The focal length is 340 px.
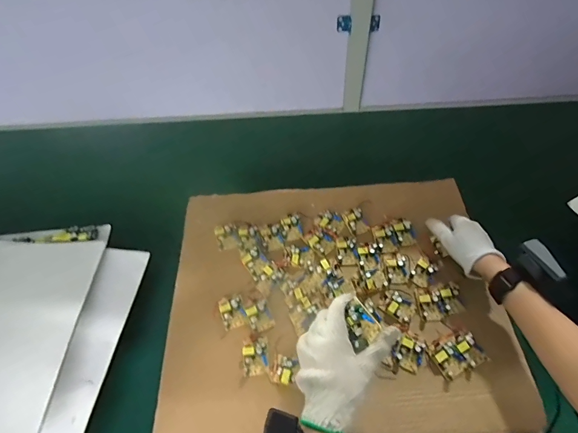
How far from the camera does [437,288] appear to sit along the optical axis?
0.509 meters

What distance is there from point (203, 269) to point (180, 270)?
36 millimetres

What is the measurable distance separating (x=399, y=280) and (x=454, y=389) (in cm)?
16.6

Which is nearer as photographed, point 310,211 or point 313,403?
point 313,403

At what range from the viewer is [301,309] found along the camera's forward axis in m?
0.512

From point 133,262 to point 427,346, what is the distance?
0.516 meters

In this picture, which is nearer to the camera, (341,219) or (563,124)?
(341,219)

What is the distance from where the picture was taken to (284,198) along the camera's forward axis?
63.7 centimetres

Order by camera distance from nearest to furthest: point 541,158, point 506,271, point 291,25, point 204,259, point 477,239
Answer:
1. point 506,271
2. point 477,239
3. point 204,259
4. point 291,25
5. point 541,158

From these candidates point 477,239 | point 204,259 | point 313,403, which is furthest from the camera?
point 204,259

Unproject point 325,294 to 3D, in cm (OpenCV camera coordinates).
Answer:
(6.0, 12.2, 52.9)

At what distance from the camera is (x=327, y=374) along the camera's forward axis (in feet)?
1.190

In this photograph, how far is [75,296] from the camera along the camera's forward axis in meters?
0.589

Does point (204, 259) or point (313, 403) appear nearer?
point (313, 403)

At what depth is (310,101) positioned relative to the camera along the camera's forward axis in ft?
2.980

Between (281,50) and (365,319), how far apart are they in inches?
27.37

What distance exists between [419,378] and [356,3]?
2.327 feet

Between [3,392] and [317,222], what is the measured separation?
1.650 ft

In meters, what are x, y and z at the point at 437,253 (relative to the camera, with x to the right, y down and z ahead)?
(0.248, 0.062, 0.545)

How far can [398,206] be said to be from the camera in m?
0.607

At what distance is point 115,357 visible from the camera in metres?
0.567

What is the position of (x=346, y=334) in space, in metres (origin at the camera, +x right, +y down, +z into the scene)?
(0.067, 0.136, 0.386)

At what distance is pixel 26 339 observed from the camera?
1.750 feet
